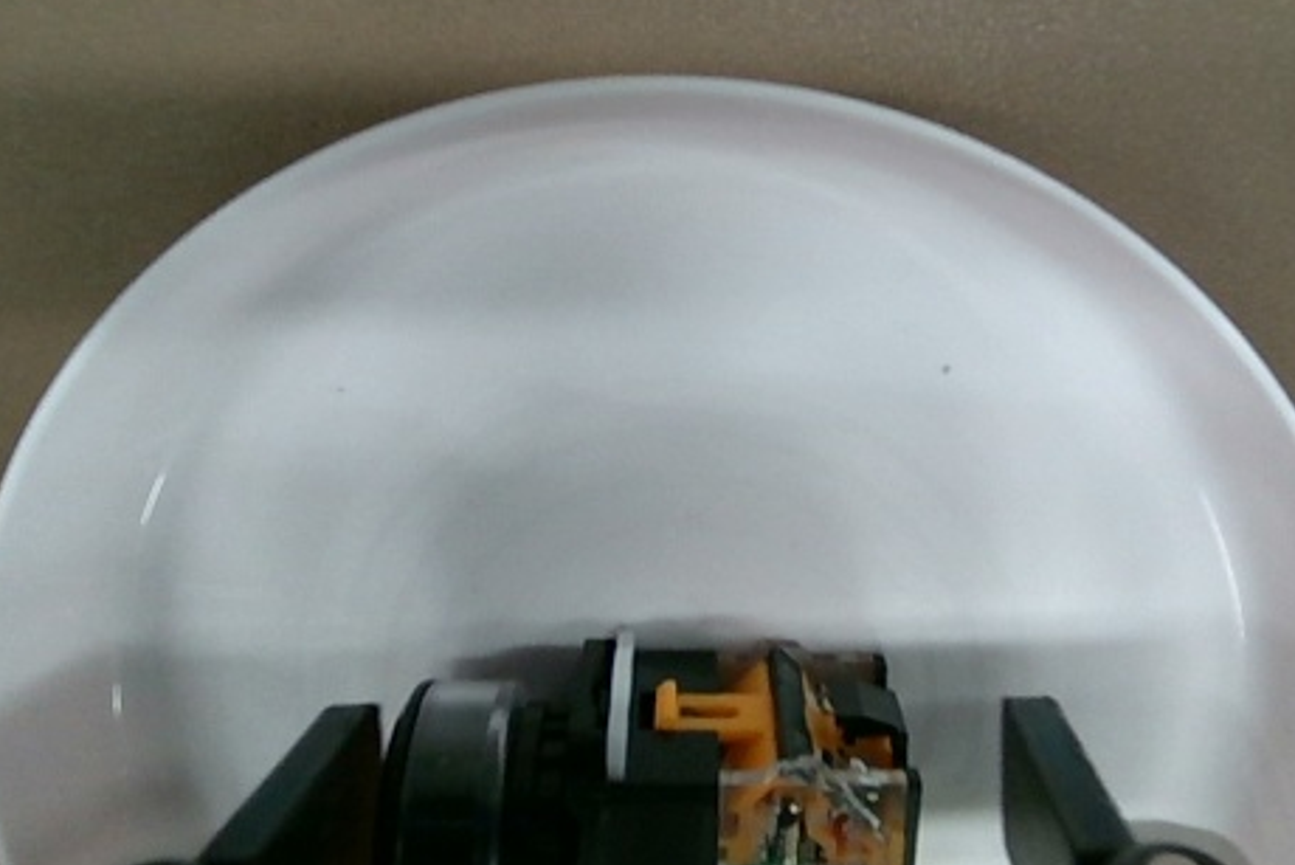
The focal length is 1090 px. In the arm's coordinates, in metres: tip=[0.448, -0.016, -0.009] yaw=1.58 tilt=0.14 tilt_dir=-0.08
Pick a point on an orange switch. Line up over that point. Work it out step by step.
Orange switch: pixel (660, 798)
Where the gripper would land: (691, 725)
Error right in the image ≈ -0.002 m
Error up in the image ≈ 0.013 m (measured in the arm's xy plane; from this camera angle, the point appears below the landing spot)
Image right, in the arm's axes = (cos(yaw), sin(yaw)) = (cos(1.58), sin(1.58)) = (-0.009, 1.000)
Image up, in the arm's axes = (-sin(yaw), cos(yaw)) = (-1.000, -0.009)
Move = error right * image right + error up * image up = -0.002 * (-0.009, 1.000) + 0.013 * (-1.000, -0.009) = (-0.013, -0.002) m
Goal = tip + move = (0.448, -0.016) + (-0.013, -0.002) = (0.435, -0.018) m
Length of the move = sqrt((-0.013)^2 + (-0.002)^2) = 0.013 m
Lined up before moving (within 0.02 m)? 0.013 < 0.02, so yes
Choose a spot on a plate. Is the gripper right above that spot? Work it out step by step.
Plate: pixel (702, 353)
Where the gripper would land: (691, 725)
Error right in the image ≈ 0.004 m
Error up in the image ≈ 0.060 m
Image right, in the arm's axes = (cos(yaw), sin(yaw)) = (cos(1.58), sin(1.58)) = (-0.009, 1.000)
Image up, in the arm's axes = (-sin(yaw), cos(yaw)) = (-1.000, -0.009)
Move = error right * image right + error up * image up = 0.004 * (-0.009, 1.000) + 0.060 * (-1.000, -0.009) = (-0.060, 0.003) m
Goal = tip + move = (0.448, -0.016) + (-0.060, 0.003) = (0.388, -0.013) m
Length of the move = sqrt((-0.060)^2 + 0.003^2) = 0.060 m
Lined up (within 0.02 m)? 0.060 >= 0.02, so no
